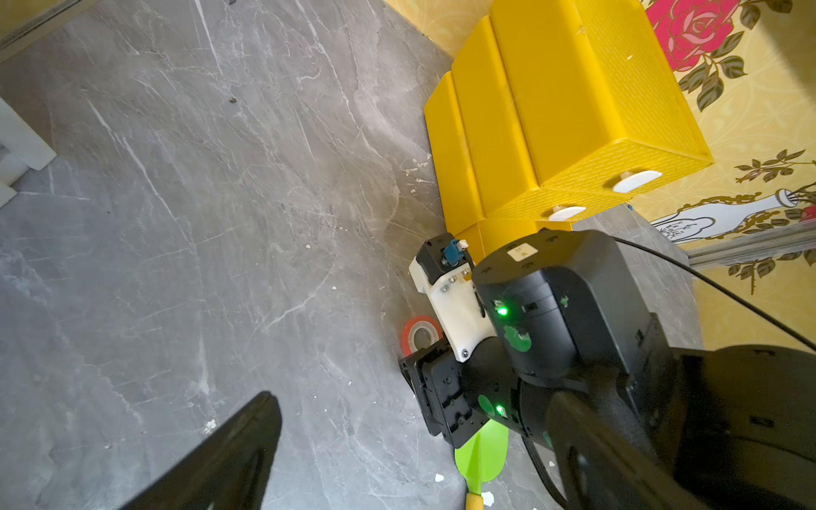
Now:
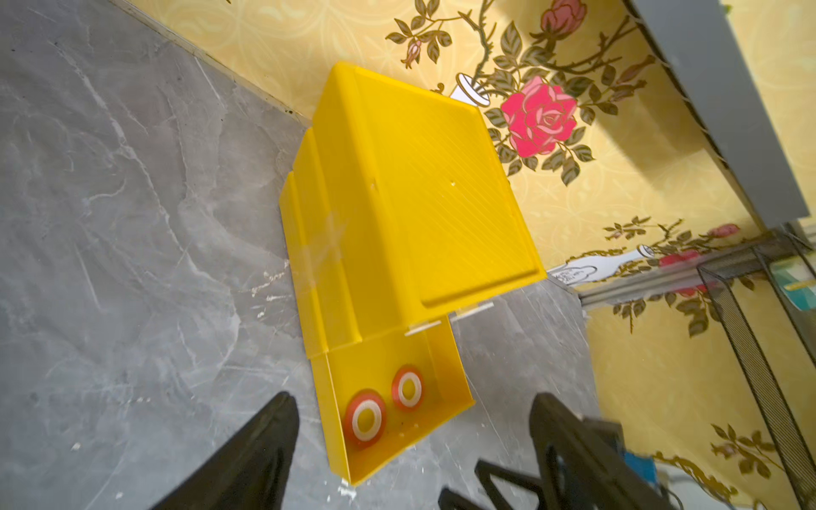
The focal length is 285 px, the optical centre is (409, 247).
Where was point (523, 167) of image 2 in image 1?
hidden
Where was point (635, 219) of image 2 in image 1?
[782, 154]
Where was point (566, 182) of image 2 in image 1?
[702, 107]
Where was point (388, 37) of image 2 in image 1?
out of view
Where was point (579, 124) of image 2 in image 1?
[736, 28]
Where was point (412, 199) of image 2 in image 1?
[605, 42]
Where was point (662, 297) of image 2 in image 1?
[800, 256]
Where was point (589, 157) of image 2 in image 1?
[739, 72]
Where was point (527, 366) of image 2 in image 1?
hidden
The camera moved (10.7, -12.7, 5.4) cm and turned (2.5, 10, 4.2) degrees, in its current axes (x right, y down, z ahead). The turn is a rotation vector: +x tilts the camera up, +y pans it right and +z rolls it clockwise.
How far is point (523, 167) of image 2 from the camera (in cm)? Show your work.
In image 1: hidden, so can't triangulate
Depth ≈ 52.4 cm
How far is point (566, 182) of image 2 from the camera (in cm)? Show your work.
In image 1: (702, 107)
Lens distortion: small, but non-square pixels can throw off triangulation
Depth ≈ 53.8 cm
